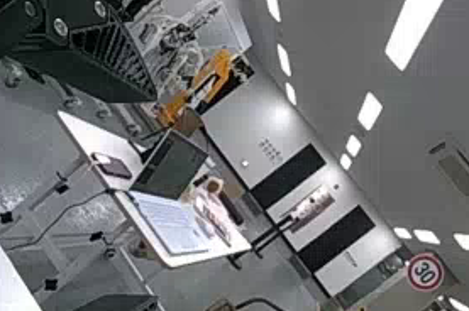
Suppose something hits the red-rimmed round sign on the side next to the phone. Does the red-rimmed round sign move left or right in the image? Right
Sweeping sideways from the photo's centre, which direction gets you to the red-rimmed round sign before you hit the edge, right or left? Right
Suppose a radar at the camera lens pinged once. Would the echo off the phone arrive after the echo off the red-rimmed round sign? No
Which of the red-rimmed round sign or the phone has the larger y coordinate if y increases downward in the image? The red-rimmed round sign
